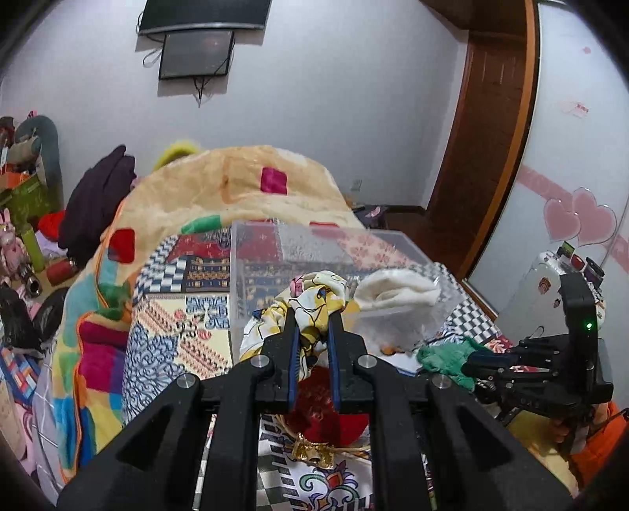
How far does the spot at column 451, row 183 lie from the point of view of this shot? Roughly 189.2 centimetres
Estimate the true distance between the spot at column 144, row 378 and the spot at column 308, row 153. Roughly 160.0 centimetres
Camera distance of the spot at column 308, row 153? Roughly 154.5 centimetres
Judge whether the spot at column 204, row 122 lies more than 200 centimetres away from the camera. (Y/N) N
